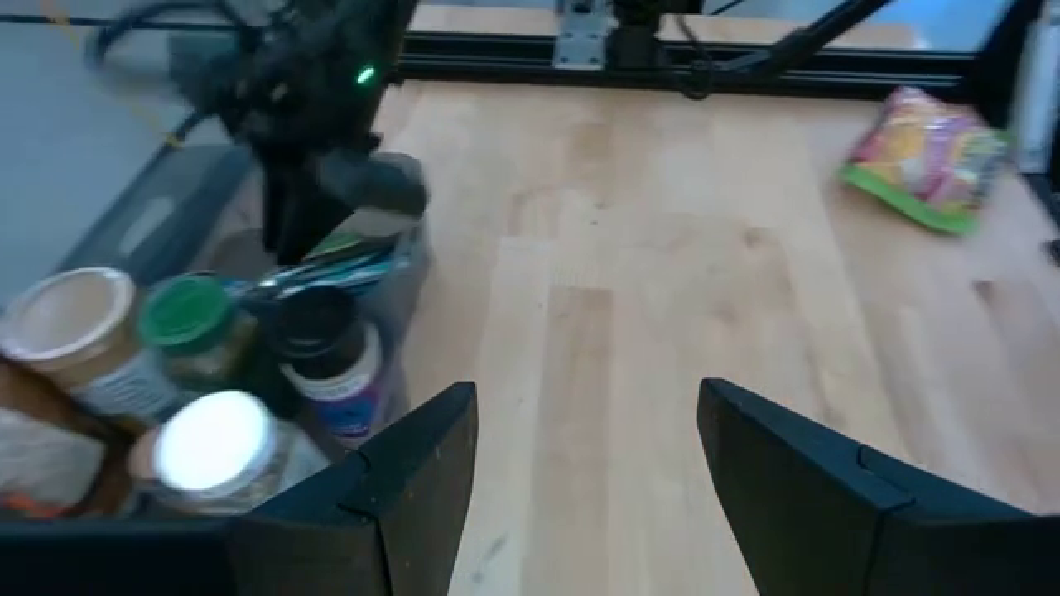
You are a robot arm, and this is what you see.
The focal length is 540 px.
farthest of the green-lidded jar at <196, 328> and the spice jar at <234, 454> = The green-lidded jar.
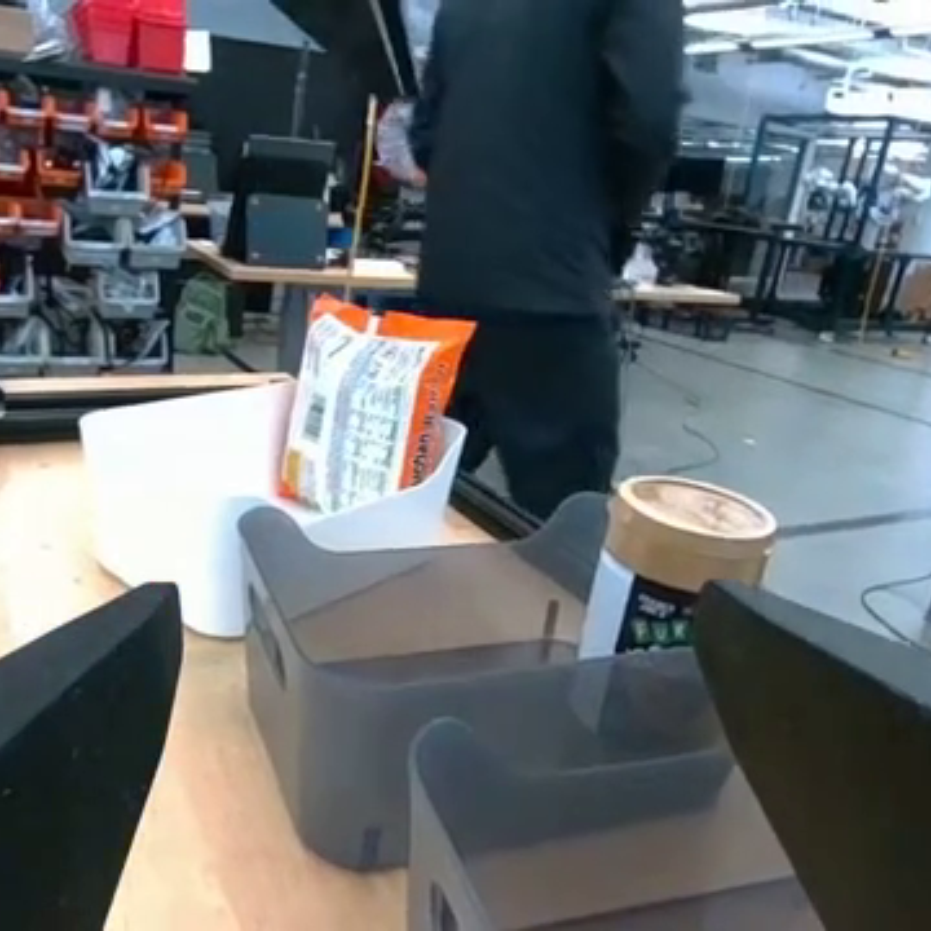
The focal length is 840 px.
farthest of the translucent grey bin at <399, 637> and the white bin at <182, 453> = The white bin.
